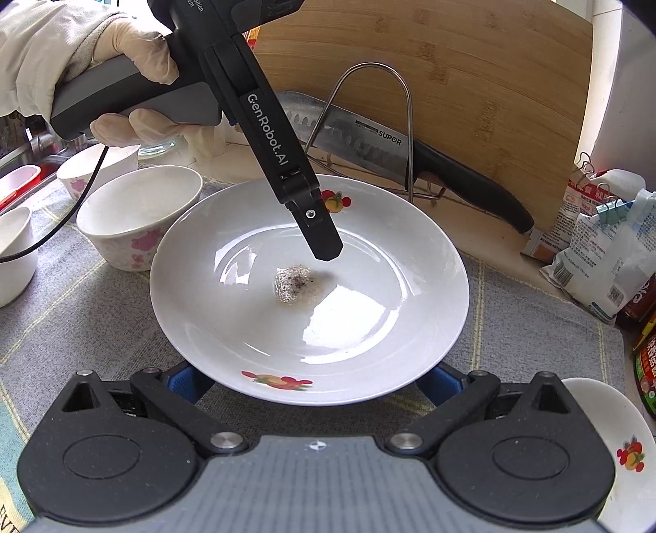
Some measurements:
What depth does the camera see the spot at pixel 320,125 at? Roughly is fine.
270 mm.

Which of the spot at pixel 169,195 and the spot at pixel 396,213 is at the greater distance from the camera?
The spot at pixel 169,195.

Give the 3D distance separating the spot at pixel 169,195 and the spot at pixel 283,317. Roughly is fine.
174 mm.

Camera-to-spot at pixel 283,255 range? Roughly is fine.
184 mm.

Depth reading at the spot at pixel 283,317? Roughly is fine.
155 mm.

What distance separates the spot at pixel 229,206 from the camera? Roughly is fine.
187 mm.

